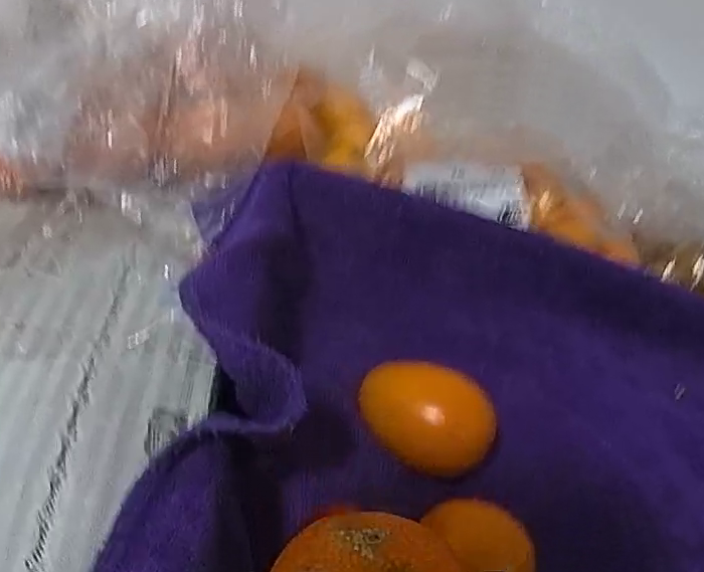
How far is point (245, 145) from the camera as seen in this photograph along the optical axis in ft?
0.785

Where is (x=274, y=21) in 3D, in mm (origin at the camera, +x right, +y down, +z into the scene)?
(-36, -126, 271)

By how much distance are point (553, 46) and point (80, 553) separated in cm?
30.1

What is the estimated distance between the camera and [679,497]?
8.19 inches

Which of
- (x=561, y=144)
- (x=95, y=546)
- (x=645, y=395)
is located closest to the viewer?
(x=95, y=546)

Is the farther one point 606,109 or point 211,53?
point 606,109

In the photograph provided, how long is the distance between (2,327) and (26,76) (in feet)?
0.348

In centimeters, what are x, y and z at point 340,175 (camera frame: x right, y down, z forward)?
(-0.5, -4.3, 23.8)

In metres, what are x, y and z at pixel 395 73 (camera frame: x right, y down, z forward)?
(0.019, -0.100, 0.276)

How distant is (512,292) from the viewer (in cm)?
25.3

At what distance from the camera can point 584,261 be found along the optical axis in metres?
0.256

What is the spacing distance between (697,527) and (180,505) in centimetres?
19.3

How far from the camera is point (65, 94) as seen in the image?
22.2cm

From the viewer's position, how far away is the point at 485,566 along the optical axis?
0.134m

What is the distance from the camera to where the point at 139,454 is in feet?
0.541

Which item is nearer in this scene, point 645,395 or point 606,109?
point 645,395

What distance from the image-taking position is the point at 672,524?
196mm

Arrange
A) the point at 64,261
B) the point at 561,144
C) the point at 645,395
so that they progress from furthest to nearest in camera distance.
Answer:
1. the point at 561,144
2. the point at 645,395
3. the point at 64,261

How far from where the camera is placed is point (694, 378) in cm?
26.8

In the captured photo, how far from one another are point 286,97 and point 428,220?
0.271 ft

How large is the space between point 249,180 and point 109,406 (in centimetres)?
9.9

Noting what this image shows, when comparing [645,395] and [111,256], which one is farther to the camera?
[645,395]

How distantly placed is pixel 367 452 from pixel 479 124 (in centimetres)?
17.6
